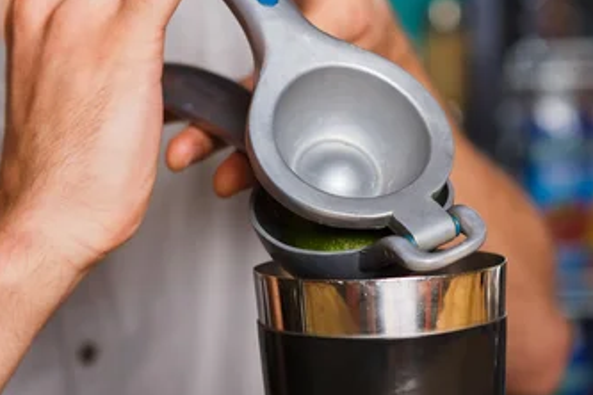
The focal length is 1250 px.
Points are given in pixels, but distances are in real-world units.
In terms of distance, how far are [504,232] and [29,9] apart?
26.1 inches

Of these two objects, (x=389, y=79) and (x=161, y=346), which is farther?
(x=161, y=346)

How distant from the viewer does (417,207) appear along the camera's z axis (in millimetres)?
653

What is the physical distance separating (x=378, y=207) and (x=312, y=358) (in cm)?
9

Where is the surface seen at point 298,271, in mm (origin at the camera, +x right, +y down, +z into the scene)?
(1, 40, 679)

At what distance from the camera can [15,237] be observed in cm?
84

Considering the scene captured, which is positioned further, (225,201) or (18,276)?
(225,201)

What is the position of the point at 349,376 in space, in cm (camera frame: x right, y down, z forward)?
(3, 9, 62)

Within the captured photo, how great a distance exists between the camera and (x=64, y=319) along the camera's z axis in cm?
134

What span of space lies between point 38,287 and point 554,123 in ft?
6.54

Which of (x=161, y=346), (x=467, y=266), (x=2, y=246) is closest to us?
(x=467, y=266)

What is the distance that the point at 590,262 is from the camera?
2680 mm

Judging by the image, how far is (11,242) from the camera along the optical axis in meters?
0.84

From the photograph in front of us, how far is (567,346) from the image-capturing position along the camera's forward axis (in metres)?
1.46

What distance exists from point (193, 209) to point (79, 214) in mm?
627

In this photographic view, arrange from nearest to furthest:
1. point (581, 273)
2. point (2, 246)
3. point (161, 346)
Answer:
point (2, 246) → point (161, 346) → point (581, 273)

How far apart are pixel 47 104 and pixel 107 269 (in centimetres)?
58

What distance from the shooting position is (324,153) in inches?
29.1

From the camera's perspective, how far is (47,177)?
0.83 meters

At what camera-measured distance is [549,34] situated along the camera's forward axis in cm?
269

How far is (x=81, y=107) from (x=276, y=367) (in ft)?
0.82

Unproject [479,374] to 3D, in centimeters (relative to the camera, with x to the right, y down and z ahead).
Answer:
(9, 9, 64)

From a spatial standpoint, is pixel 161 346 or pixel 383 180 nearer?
pixel 383 180
